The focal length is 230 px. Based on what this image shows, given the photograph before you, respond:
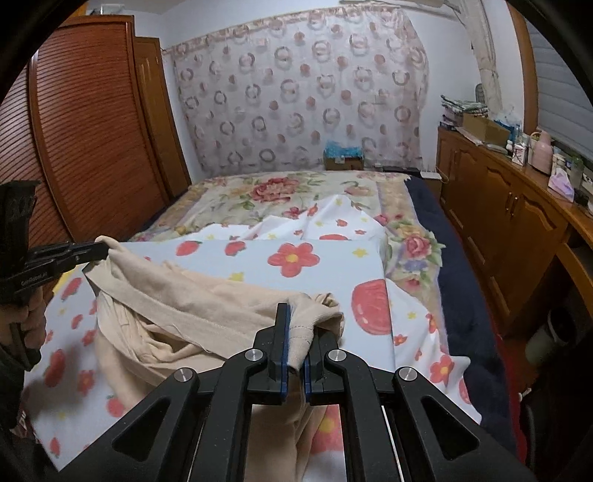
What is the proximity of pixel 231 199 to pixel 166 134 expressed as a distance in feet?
3.956

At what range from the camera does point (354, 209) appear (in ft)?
2.321

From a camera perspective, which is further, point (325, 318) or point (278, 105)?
point (278, 105)

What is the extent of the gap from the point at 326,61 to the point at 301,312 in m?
1.940

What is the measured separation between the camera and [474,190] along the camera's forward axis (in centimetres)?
108.0

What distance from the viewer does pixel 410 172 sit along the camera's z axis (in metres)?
1.650

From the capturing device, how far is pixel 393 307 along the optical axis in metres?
0.479

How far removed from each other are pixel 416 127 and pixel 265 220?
61.42 inches

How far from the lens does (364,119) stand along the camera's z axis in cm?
156.0

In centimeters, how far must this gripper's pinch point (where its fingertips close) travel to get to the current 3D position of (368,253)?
19.8

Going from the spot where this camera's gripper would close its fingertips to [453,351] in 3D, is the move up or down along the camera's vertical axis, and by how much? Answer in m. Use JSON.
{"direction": "down", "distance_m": 0.167}

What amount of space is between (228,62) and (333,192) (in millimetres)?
1531

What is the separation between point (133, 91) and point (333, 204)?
1.289 metres

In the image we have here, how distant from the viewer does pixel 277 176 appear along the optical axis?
130.6 cm

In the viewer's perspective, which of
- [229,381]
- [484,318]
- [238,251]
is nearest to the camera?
[229,381]

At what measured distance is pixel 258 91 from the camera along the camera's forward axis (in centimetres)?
154.7

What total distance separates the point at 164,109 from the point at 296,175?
144.0 cm

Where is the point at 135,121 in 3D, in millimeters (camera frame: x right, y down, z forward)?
(-908, -734, 895)

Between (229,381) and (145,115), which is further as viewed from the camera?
(145,115)

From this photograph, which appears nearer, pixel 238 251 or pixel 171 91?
pixel 238 251

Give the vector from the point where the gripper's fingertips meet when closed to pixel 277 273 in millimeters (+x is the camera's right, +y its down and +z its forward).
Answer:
(-27, -10, 163)

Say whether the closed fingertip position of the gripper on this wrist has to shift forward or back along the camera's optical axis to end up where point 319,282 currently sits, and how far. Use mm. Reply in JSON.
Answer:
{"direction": "forward", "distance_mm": 142}

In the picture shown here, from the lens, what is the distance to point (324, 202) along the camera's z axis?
0.703 m

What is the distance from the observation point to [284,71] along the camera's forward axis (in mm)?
1409

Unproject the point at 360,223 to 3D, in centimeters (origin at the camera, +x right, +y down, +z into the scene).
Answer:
(18.7, -8.5, 65.6)

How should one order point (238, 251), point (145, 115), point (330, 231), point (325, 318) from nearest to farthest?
point (325, 318) → point (238, 251) → point (330, 231) → point (145, 115)

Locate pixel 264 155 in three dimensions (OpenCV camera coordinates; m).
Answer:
(-0.287, -0.868, 1.915)
